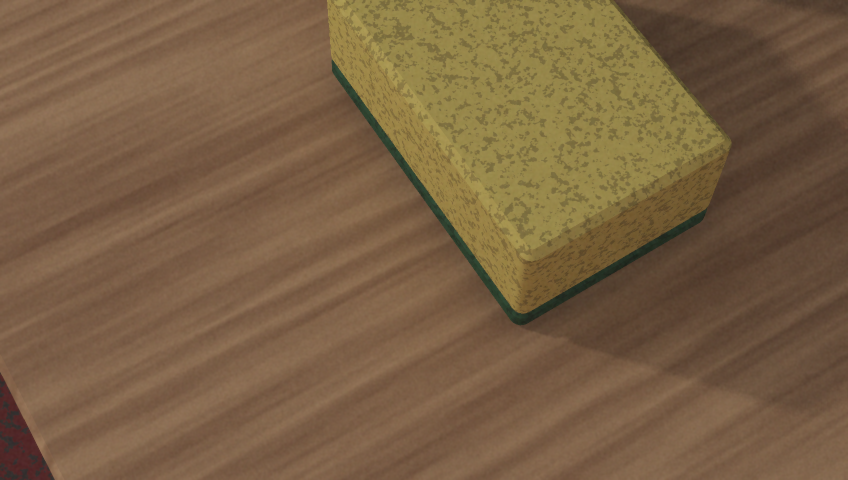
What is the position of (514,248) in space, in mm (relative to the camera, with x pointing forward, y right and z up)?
(337, 21, -2)

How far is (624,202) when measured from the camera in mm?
341

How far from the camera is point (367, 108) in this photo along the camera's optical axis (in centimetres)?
39.0

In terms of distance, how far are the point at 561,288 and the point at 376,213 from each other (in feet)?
0.176

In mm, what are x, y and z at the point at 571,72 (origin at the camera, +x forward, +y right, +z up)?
(357, 35, 40)

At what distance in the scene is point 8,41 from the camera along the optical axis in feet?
1.327

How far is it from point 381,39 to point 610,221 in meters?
0.072

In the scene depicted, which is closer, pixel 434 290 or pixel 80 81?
pixel 434 290

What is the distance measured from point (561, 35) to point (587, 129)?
27 mm

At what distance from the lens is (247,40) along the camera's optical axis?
40.6cm

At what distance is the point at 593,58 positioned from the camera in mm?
358

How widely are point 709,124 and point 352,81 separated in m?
0.095

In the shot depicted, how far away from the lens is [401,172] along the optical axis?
38.7 cm

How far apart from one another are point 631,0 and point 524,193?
0.322 feet

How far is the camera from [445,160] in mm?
350

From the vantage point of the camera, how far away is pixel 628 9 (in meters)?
0.412

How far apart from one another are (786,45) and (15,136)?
0.686 feet

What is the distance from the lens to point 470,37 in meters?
0.361

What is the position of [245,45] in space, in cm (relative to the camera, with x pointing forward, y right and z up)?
(40.5, -4.9, 5.3)

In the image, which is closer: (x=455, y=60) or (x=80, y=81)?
(x=455, y=60)
